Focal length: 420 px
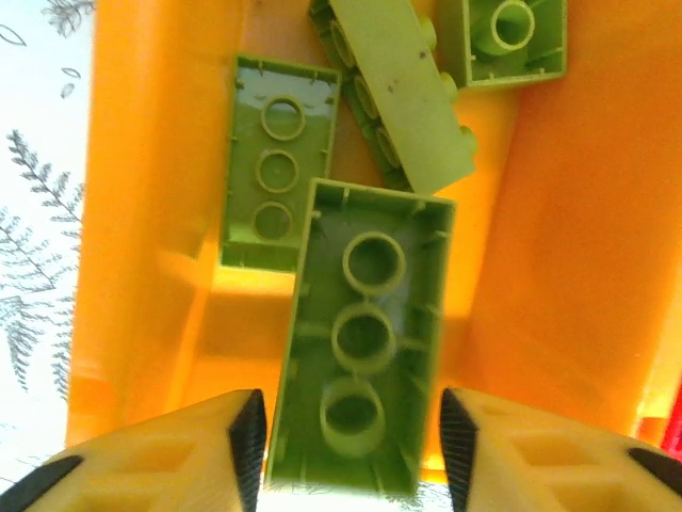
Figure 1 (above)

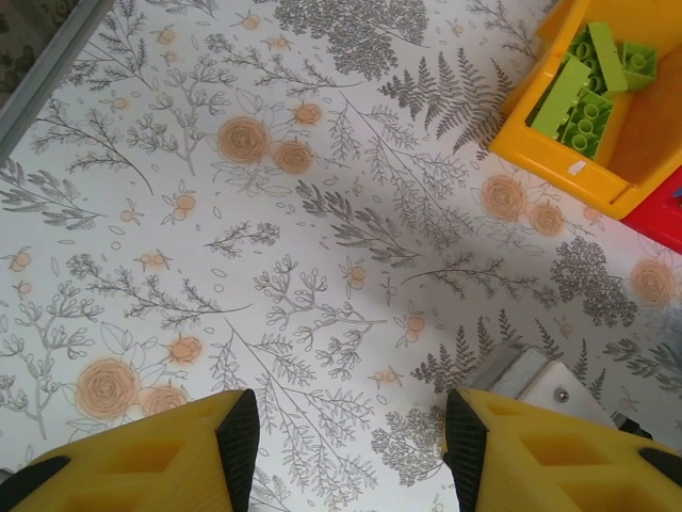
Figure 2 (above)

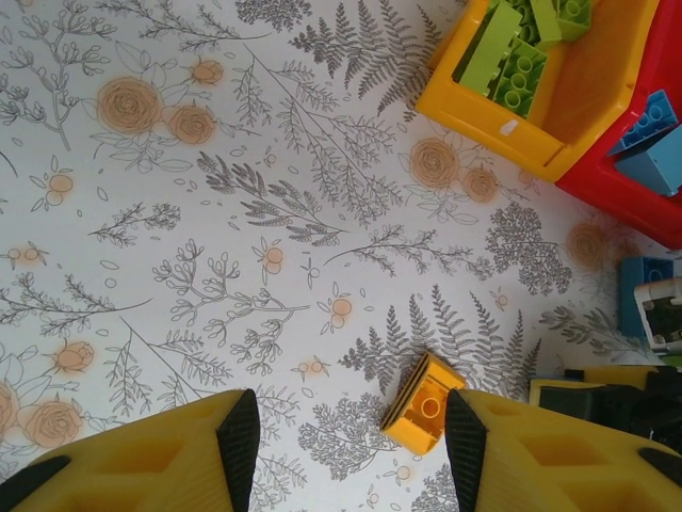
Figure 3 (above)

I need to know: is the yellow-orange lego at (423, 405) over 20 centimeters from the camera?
yep
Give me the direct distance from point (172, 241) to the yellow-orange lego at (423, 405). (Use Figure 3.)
roughly 19.6 centimeters
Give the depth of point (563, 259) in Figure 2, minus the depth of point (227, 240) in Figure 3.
6.6 centimeters
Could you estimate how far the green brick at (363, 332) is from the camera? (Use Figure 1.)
roughly 10.8 centimeters
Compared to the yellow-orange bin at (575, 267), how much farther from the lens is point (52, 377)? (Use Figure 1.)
roughly 3.5 centimeters
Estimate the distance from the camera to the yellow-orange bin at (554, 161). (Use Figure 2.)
roughly 31.4 centimeters
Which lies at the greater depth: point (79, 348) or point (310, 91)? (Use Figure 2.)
point (310, 91)
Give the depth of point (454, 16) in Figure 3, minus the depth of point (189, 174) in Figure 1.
24.5 centimeters
